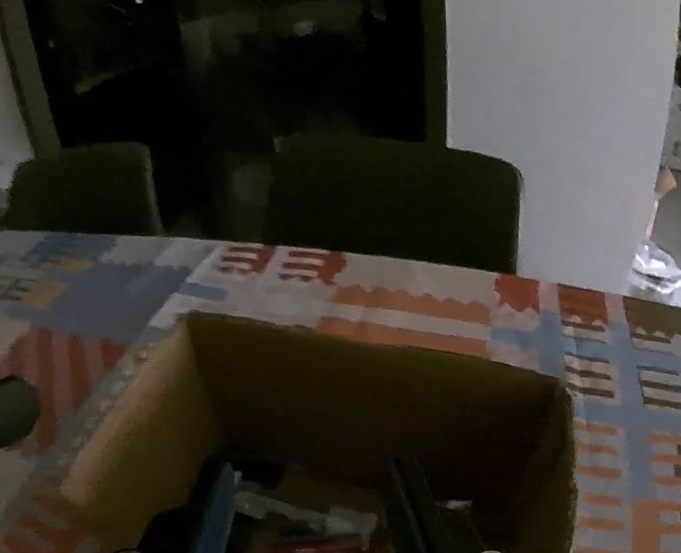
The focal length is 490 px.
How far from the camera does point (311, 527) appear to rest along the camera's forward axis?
0.992 ft

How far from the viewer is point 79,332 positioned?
534 millimetres

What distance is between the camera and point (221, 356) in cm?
30.6

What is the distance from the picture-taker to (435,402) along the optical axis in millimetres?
270

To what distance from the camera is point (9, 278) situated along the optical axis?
0.665 m

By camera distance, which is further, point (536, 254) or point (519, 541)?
point (536, 254)

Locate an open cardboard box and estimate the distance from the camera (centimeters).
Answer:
(350, 404), 29.3 centimeters

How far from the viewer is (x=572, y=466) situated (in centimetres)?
19.0

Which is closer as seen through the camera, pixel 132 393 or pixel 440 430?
pixel 132 393

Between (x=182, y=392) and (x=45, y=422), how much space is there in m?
0.238

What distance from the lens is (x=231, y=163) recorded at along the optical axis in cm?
163.1

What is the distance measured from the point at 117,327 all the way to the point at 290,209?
30.7 cm

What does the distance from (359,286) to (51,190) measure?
25.75 inches

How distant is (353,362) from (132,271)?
46.7cm

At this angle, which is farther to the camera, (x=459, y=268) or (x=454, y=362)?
(x=459, y=268)

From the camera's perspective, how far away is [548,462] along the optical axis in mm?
229

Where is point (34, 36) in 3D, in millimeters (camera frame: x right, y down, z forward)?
(-1151, -986, 1468)

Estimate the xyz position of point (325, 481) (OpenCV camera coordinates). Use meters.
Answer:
(-0.010, 0.152, 0.342)
